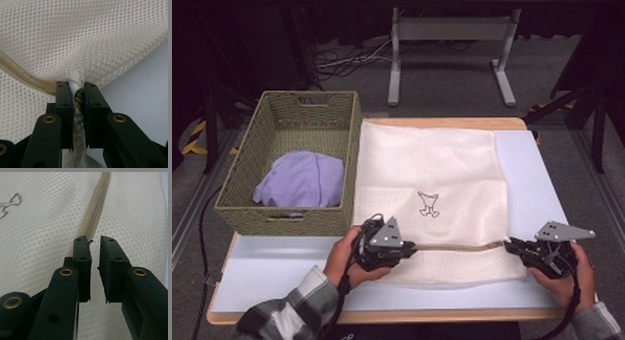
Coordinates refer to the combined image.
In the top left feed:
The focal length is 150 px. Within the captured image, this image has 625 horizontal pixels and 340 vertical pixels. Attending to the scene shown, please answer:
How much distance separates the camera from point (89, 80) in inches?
4.69

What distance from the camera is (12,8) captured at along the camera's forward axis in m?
0.144

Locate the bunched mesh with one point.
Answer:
[75, 87]

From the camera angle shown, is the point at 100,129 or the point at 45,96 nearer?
the point at 100,129

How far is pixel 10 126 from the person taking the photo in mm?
104

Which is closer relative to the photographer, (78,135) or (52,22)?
(78,135)

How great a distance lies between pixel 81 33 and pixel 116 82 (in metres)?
0.064

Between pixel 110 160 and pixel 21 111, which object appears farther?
pixel 21 111

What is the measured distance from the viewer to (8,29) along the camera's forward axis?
5.56 inches

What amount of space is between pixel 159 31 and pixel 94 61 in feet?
0.291

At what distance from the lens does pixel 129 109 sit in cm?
15.2

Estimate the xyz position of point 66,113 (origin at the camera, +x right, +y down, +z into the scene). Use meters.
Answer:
(-0.009, 0.014, 0.073)

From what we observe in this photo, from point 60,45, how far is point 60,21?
2.6cm

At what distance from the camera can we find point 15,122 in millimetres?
106

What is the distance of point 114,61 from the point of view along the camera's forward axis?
0.127m

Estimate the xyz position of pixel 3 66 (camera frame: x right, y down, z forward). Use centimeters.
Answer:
(-7.8, -1.8, 14.0)

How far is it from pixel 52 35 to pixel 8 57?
0.051m

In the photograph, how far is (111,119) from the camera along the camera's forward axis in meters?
0.070
